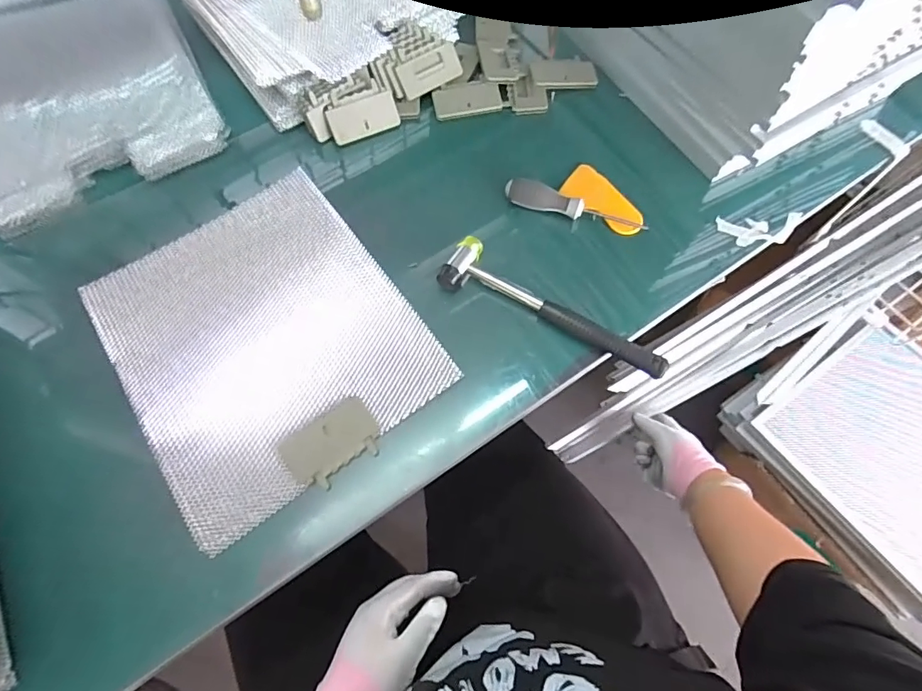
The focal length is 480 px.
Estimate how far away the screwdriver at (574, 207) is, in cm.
53.9
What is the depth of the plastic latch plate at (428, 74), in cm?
61.8
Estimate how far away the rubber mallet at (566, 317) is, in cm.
49.1
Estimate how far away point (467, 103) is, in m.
0.616
